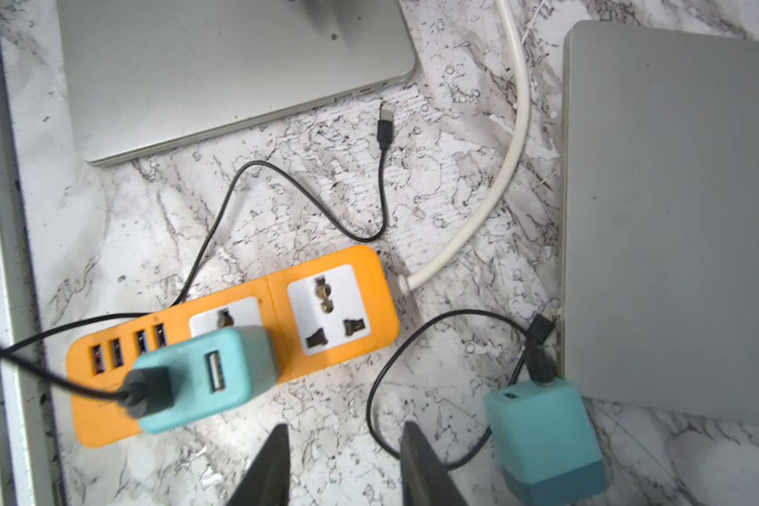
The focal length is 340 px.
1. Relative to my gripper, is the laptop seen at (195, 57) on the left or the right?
Compared with the jaws, the laptop seen at (195, 57) is off to the left.
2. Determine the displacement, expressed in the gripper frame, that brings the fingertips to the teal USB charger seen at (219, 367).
Getting the fingertips onto the teal USB charger seen at (219, 367) requires moving 0.046 m left, 0.001 m up and 0.027 m forward.
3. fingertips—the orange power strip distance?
The orange power strip sits 0.079 m from the gripper's fingertips.
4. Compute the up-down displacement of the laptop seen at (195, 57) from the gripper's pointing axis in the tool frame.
According to the wrist camera, the laptop seen at (195, 57) sits relative to the claw's center line at 0.095 m up.
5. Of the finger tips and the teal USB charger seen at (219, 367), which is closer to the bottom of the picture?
The finger tips are closer to the bottom edge than the teal USB charger seen at (219, 367).
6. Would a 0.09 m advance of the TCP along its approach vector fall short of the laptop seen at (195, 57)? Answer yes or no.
yes
